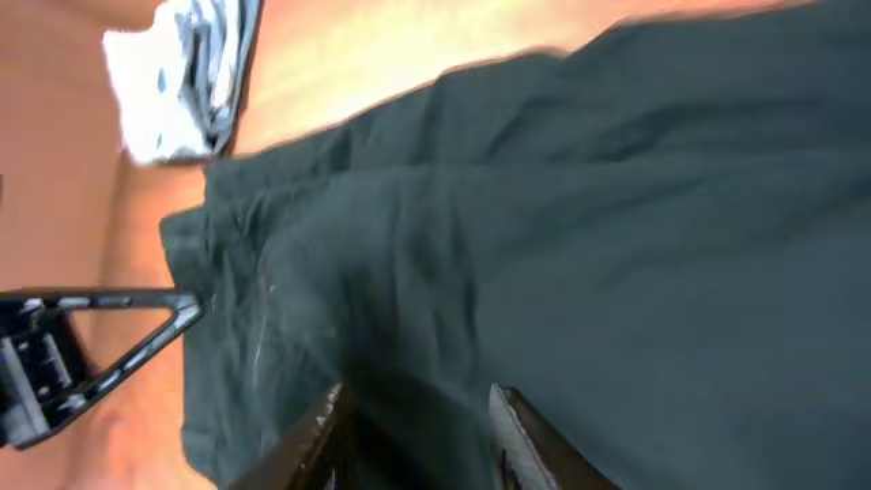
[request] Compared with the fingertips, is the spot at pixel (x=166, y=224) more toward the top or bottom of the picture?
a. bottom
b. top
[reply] b
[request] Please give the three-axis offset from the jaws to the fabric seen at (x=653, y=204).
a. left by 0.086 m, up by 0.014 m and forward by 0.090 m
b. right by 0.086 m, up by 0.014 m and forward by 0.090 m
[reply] b
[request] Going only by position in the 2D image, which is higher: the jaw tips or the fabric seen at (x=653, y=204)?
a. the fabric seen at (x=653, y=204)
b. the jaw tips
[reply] a
